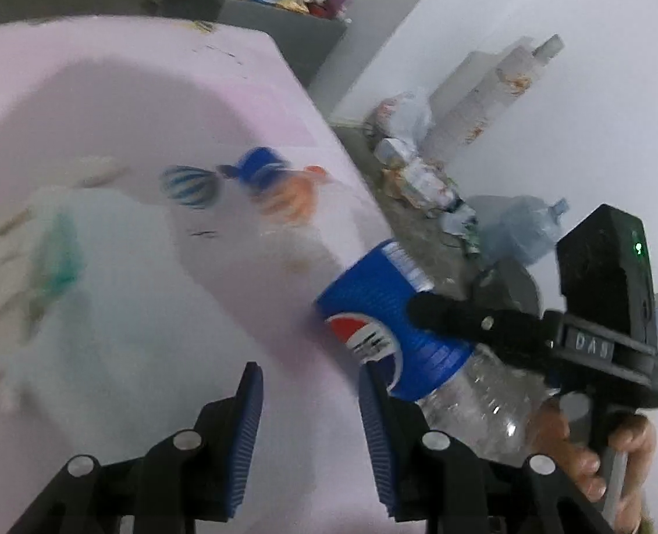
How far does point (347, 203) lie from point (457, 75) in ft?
5.336

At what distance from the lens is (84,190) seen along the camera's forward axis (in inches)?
7.34

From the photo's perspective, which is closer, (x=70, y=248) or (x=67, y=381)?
(x=67, y=381)

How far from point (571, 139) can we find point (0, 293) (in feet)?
5.878

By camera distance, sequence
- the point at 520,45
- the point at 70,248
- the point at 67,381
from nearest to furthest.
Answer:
the point at 67,381
the point at 70,248
the point at 520,45

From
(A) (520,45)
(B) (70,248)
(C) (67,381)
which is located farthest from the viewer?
(A) (520,45)

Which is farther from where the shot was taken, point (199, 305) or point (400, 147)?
point (400, 147)

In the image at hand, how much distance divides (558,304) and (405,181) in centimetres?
98.3

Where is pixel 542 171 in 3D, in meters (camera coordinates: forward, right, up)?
(1.403, 0.986, 0.450)

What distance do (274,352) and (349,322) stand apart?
5.0 centimetres

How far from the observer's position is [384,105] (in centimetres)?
151.2

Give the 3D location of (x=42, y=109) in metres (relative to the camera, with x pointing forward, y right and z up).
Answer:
(0.194, -0.220, 0.130)

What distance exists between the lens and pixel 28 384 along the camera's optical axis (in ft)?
0.386

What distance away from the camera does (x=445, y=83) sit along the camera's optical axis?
1.581 metres

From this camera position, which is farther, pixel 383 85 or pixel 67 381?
pixel 383 85

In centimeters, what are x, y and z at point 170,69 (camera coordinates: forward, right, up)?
(30.1, -15.7, 20.6)

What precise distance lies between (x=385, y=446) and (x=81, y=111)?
30.0 cm

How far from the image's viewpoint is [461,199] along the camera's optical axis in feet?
5.179

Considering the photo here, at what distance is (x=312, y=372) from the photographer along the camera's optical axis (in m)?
0.214

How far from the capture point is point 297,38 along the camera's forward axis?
102.6 centimetres

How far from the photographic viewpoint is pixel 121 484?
0.195ft

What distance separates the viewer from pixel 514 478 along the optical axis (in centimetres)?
6.4

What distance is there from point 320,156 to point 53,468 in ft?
1.118
